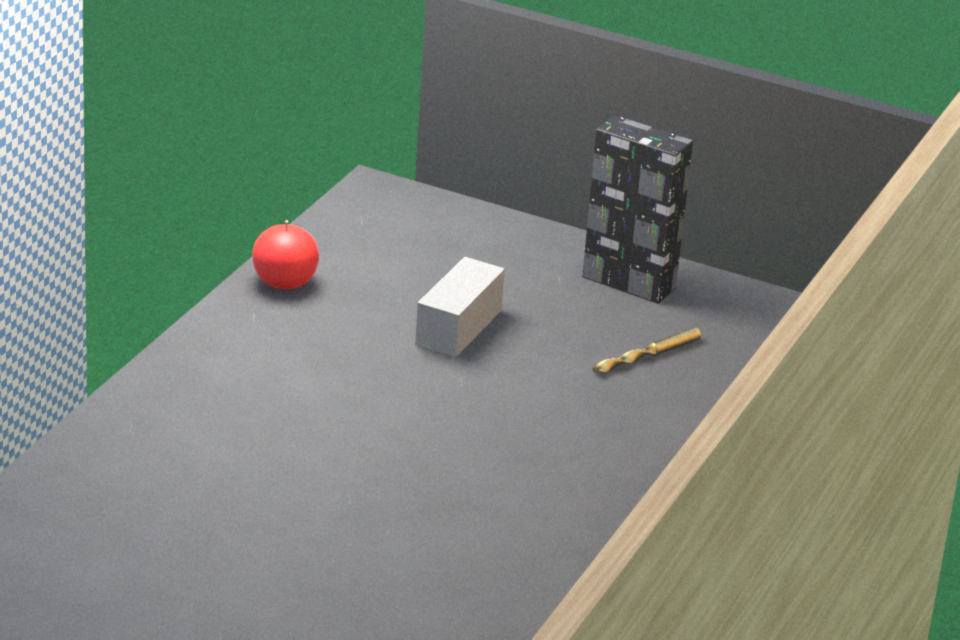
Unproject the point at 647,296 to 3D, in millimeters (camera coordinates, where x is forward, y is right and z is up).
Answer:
(2730, 166, 23)

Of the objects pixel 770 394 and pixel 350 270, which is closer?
pixel 770 394

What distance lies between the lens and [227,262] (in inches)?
180.10

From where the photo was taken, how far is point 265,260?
8.772 feet

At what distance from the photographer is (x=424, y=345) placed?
2629 millimetres

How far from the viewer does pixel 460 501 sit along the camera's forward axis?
7.929 ft

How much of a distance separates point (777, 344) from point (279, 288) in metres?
0.805

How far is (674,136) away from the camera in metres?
2.672

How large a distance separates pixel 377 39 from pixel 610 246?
2672mm

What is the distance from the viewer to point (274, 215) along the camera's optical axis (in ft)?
15.485

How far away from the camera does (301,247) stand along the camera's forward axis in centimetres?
267.5

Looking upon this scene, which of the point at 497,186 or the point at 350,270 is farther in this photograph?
the point at 497,186

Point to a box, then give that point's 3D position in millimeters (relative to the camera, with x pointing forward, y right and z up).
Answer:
(636, 208), at (2691, 153, 109)

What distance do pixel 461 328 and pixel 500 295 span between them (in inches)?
3.46

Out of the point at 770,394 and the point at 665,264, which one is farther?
the point at 665,264

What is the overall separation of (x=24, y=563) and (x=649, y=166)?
2.431ft

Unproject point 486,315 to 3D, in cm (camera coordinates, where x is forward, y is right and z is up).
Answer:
(266.3, 0.6, 0.4)

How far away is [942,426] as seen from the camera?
264.0 centimetres
